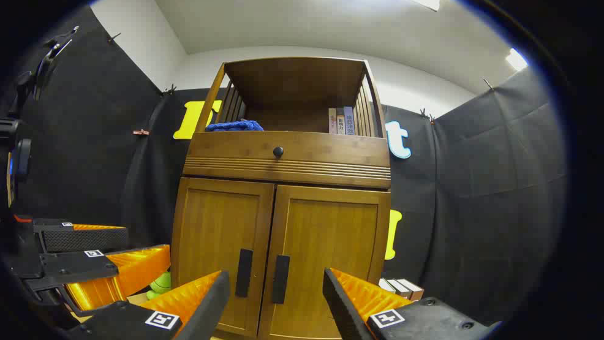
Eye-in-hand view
Prompt: Which is further into the scene, the wooden shoe cabinet located at (285,160) or the spot at pixel (298,98)?
Response: The spot at pixel (298,98)

Prompt: Along the viewing direction, how far away is the spot at pixel (170,79), in inches? A rough figure will do.
Response: Roughly 67 inches

Prompt: camera to the spot at pixel (301,135) distance pls
(Unit: inches) A rough figure will do.
Response: Roughly 20 inches

Prompt: What's the depth to the spot at pixel (386,75), in inches? A rough figure will do.
Response: Roughly 70 inches

Prompt: Is it more than 90 inches from the camera to the spot at pixel (391,122)?
Response: No

